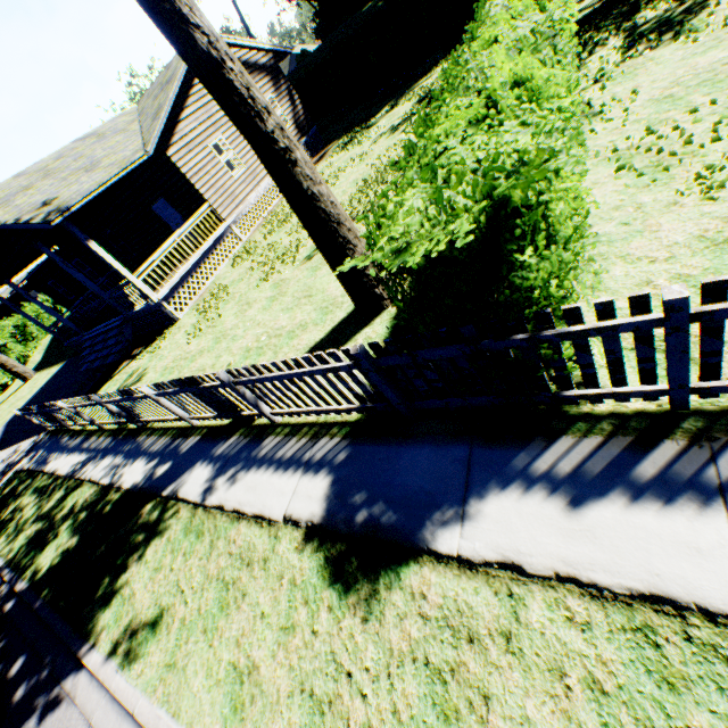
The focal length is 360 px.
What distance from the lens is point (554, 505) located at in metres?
2.95

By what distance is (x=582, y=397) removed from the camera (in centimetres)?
325

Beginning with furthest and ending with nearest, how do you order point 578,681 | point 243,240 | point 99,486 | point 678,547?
point 243,240 > point 99,486 > point 678,547 > point 578,681

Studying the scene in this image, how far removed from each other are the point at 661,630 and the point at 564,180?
416cm

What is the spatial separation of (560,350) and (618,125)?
5.77m

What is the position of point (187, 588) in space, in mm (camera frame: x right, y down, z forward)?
(-2198, 2792, 4523)

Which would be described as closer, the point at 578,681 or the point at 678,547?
the point at 578,681

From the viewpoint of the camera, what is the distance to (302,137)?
20359 millimetres

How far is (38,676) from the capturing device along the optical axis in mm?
5148

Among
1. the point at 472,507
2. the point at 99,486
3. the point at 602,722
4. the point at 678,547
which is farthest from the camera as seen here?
the point at 99,486

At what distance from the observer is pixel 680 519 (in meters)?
2.49

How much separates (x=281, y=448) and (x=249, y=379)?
1.13m

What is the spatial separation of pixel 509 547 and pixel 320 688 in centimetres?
195

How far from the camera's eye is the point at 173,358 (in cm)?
1107

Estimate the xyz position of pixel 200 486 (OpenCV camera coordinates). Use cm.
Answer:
(-260, 195, 580)

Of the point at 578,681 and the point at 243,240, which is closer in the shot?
the point at 578,681

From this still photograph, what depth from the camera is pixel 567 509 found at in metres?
2.88

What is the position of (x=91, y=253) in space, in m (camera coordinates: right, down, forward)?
(-15.42, -6.28, 20.61)

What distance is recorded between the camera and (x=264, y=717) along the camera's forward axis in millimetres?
3094

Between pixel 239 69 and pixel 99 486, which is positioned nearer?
pixel 239 69

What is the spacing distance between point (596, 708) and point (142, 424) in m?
9.52

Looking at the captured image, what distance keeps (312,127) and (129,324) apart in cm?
1520

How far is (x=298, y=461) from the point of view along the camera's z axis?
4.94 m
